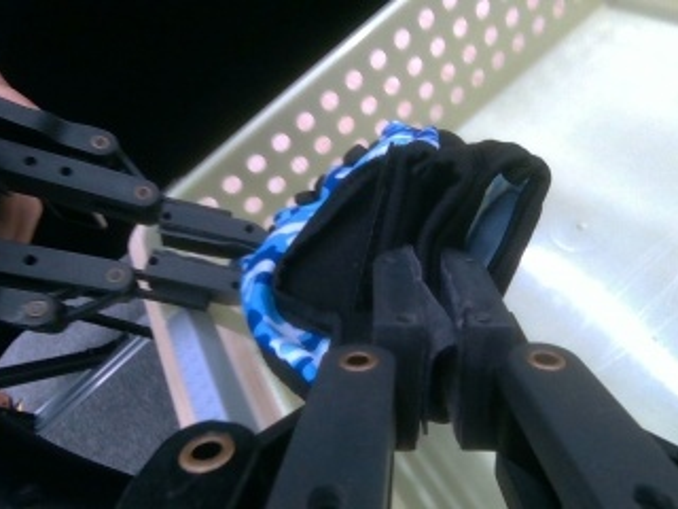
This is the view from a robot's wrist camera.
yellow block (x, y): Can't see any yellow block.
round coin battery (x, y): Round coin battery not visible.
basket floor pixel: [651, 213]
